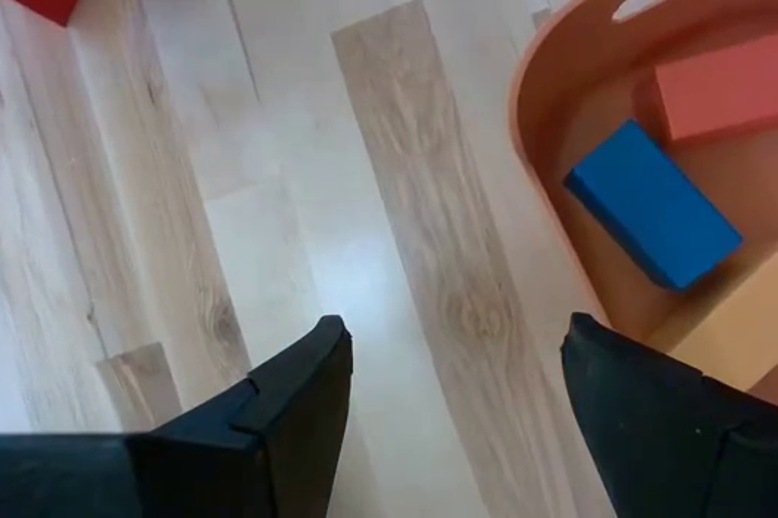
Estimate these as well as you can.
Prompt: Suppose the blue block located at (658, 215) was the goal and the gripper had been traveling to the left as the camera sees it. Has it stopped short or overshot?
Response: overshot

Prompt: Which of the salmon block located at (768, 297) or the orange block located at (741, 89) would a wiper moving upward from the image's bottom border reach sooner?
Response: the salmon block

